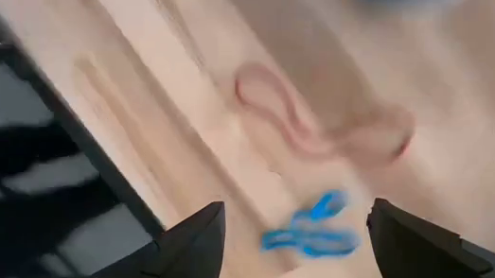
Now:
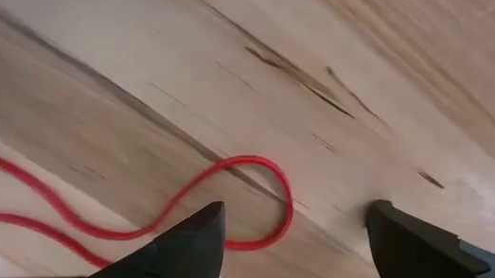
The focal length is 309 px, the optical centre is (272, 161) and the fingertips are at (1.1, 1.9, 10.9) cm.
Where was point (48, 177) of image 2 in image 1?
[291, 88]
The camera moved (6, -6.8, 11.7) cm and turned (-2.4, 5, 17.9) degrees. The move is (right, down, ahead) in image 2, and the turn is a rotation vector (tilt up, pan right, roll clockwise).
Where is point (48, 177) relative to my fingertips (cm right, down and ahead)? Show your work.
In image 1: (291, 88)
Lens distortion: small
With the camera's turn undone = (291, 88) rotated by (2.4, -5, -17.9) degrees = (239, 76)
Shift in x = 239 - 48 = 191 px
Pixels from centre = 239 - 272 = -33 px
Depth = (focal length · move right - pixels from centre · move ahead) / shift = (309 · 6 - (-33) · 11.7) / 191 = (1854 - (-386.1)) / 191 = 2240.1 / 191 = 11.7 cm
Right of the camera = (x - centre x) · depth / focal length = (48 - 272) · 11.7 / 309 = -8.5 cm
Down from the camera = (y - centre y) · depth / focal length = (177 - 161) · 11.7 / 309 = 0.6 cm
Offset = (right, down, depth) - fingertips = (-8.5, 0.6, 11.7) - (1.1, 1.9, 10.9) = (-9.6, -1.3, 0.8) cm
Would the fingertips close on that exact spot? no
